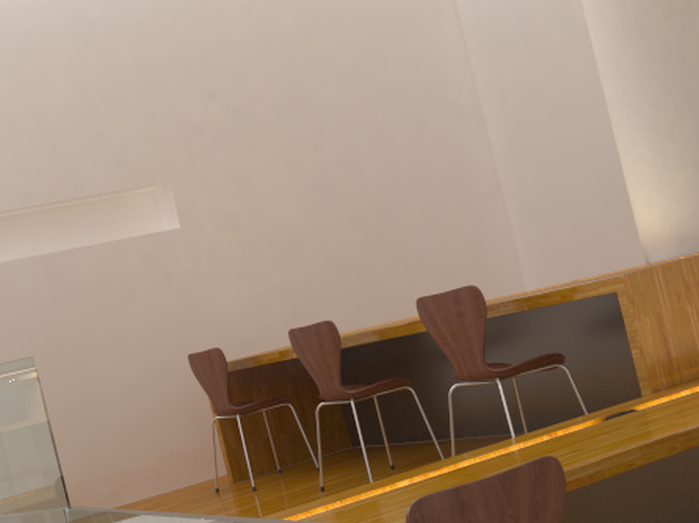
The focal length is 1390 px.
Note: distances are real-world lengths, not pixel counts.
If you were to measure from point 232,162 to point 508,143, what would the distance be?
1835 millimetres

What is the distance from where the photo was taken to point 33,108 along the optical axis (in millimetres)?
7331

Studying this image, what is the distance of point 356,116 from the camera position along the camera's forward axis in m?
8.36

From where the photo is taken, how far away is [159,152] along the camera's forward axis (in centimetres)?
766

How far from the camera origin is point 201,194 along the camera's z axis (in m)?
7.75

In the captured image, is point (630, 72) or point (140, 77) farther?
point (140, 77)

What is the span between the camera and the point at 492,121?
8.78 meters

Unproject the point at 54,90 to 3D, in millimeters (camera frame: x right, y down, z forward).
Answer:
(-1576, -914, 7404)

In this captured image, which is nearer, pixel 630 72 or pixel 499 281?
pixel 630 72

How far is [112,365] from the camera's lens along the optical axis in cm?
732

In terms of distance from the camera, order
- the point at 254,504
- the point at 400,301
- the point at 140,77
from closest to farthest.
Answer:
the point at 254,504 < the point at 140,77 < the point at 400,301

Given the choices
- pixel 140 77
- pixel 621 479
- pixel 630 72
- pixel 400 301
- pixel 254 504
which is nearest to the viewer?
pixel 621 479

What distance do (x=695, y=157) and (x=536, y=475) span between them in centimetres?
277

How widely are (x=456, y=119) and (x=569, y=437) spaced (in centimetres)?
519

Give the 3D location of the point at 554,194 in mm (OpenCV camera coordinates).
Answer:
(1223, -396, 8426)

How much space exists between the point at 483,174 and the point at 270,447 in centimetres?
254

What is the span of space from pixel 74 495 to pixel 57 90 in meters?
2.16

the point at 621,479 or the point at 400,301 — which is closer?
the point at 621,479

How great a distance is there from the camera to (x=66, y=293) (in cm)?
726

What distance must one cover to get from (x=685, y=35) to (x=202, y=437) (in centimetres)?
353

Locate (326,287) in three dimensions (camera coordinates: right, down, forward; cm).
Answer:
(-13, 15, 807)

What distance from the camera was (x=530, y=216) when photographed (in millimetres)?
8644

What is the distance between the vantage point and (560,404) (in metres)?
5.88
